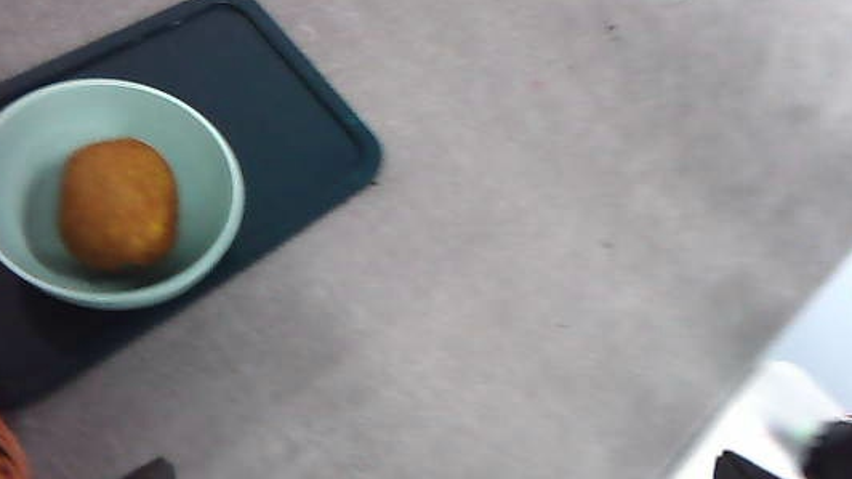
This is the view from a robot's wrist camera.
The dark tray at (213, 50) lands on which side, left or right, if the image is flipped top-to-bottom?
=> left
Would you be wrong to say the bowl at (21, 151) is in neither the centre nor the right of the picture?
=> no
